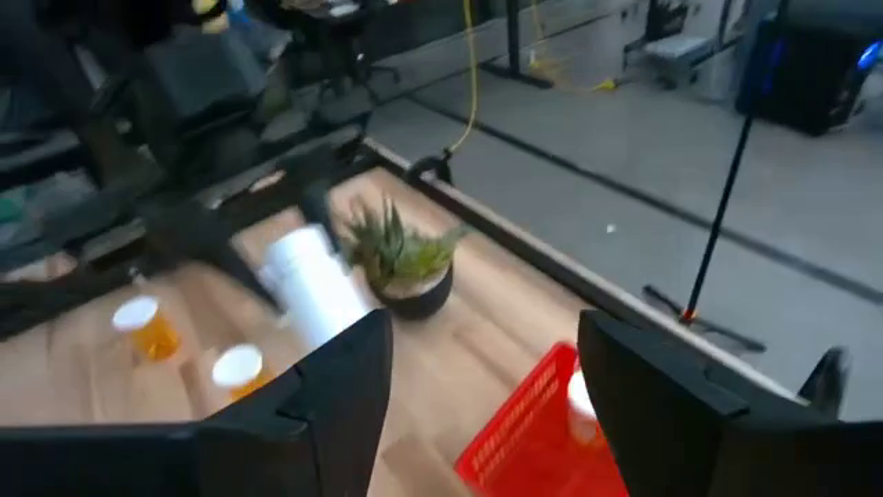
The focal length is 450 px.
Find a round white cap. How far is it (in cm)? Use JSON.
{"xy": [237, 366], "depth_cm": 42.2}
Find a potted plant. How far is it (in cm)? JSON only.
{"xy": [406, 257], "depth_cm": 49.5}
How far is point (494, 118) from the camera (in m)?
2.872
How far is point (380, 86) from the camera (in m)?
3.420
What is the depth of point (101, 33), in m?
0.240
